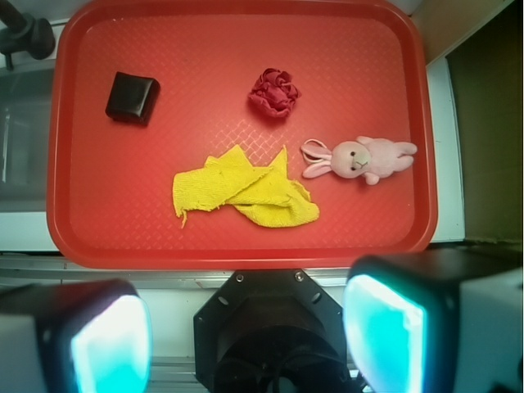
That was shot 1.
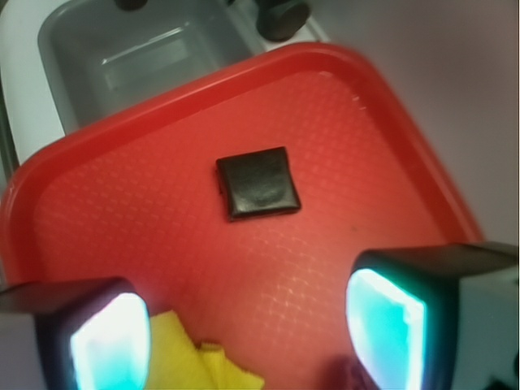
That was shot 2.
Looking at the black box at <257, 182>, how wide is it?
About 4.4 centimeters.
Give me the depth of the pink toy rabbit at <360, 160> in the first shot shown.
26.1 centimeters from the camera.
